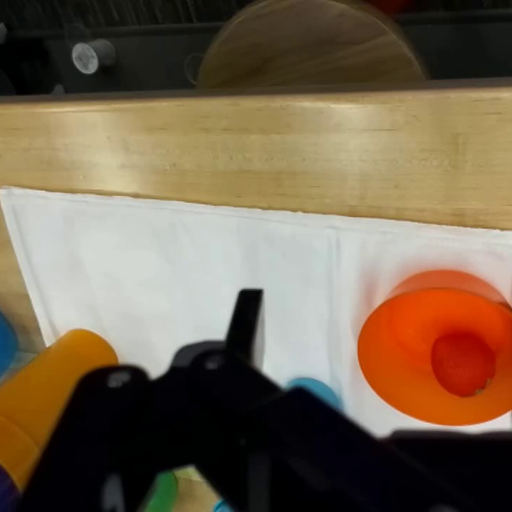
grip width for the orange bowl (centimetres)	12
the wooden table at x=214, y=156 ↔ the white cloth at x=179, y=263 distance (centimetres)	11
